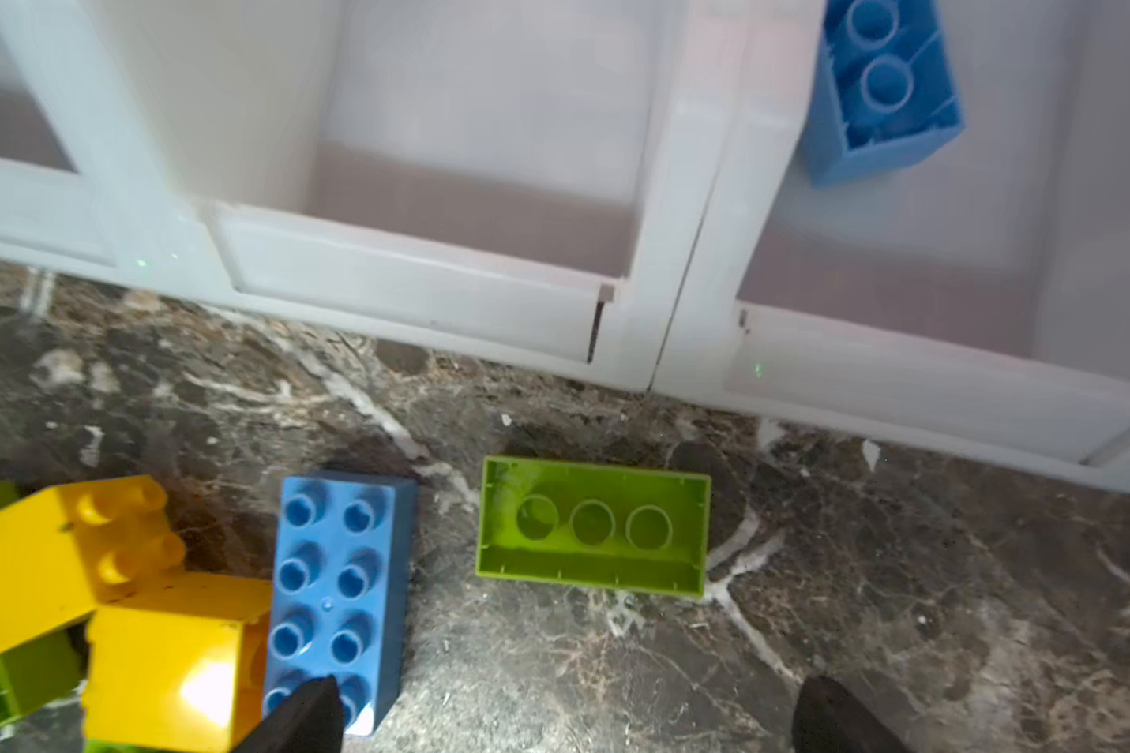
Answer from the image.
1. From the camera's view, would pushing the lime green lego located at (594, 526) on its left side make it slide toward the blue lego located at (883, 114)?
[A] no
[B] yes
B
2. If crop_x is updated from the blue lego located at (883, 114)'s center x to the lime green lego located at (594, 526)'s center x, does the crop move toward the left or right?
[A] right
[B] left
B
